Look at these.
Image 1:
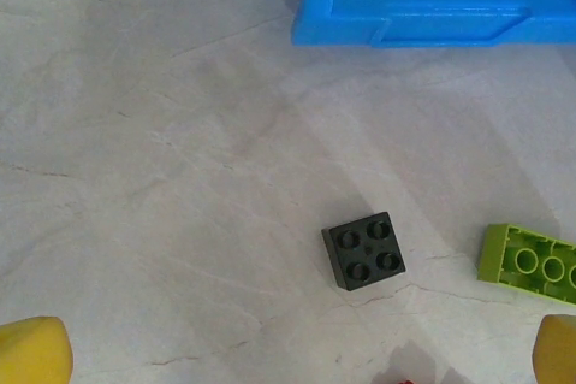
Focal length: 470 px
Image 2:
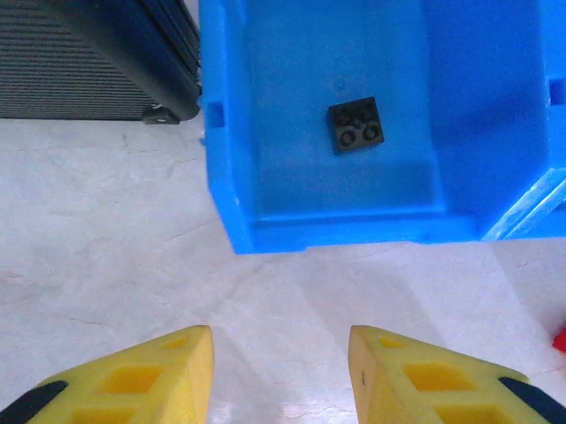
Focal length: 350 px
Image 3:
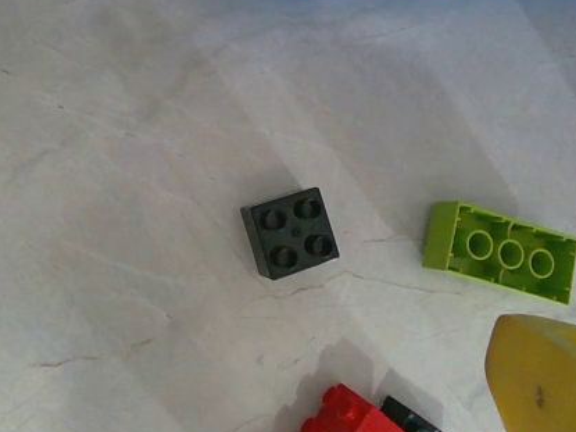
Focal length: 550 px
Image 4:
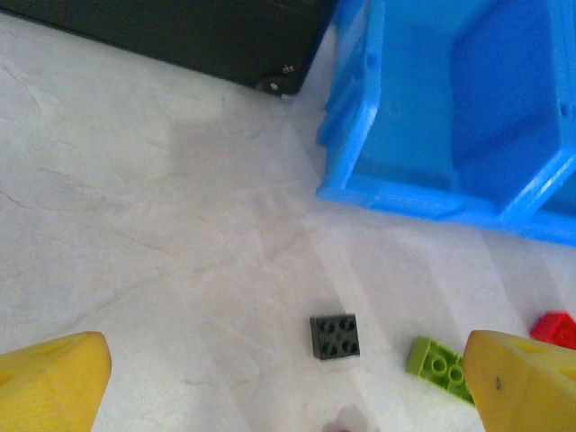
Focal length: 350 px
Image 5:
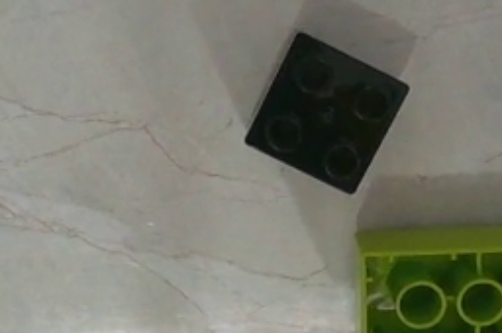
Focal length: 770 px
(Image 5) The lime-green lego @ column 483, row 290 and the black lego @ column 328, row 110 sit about 6.6 cm from each other.
